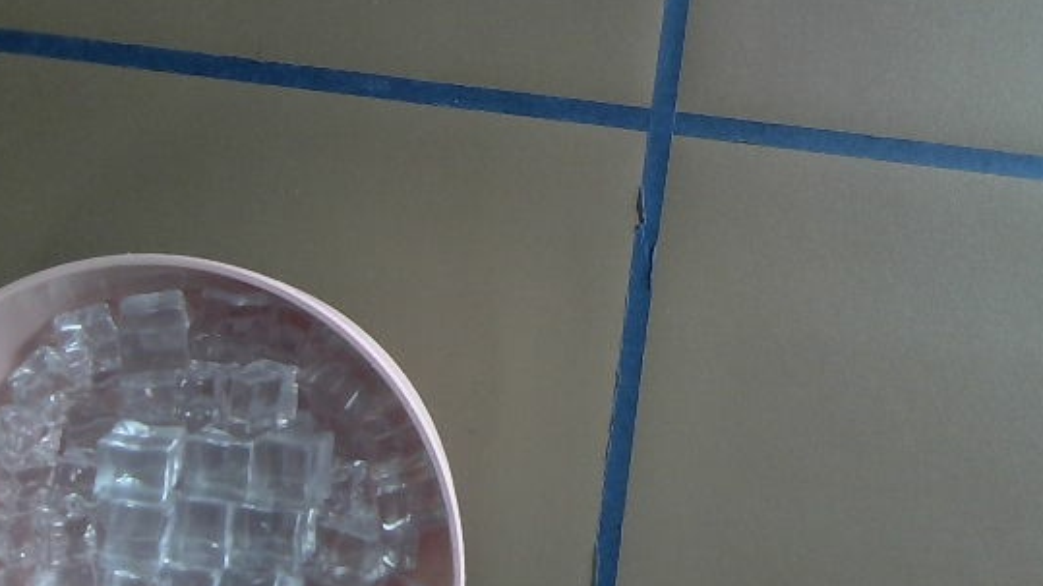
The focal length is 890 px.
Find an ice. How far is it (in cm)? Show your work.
Position in the image: (151, 320)
Endpoints: (152, 295), (156, 368)
Apparent size = √((156 - 152)² + (368 - 295)²) = 73 px
Actual size ≈ 2.7 cm
Depth = focal length · actual size / apparent size = 890 · 2.7 / 73 = 32.9 cm
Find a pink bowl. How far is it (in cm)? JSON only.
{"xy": [8, 320], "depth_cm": 29.9}
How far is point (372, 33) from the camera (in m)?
0.380
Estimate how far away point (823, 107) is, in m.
0.380
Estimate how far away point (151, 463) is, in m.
0.316
